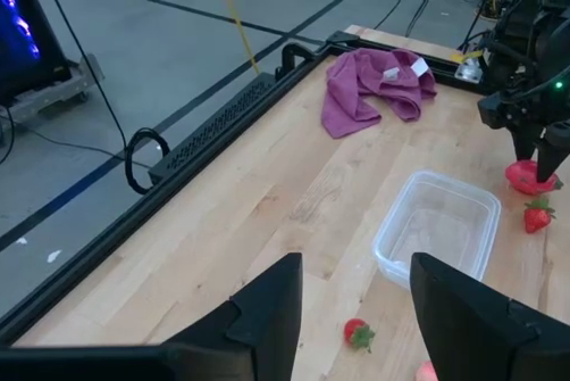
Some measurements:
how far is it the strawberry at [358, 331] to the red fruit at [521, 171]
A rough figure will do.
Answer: about 35cm
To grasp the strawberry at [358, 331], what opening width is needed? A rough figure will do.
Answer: about 3cm
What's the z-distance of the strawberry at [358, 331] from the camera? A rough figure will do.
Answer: about 38cm
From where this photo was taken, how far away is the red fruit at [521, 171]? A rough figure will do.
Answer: about 53cm
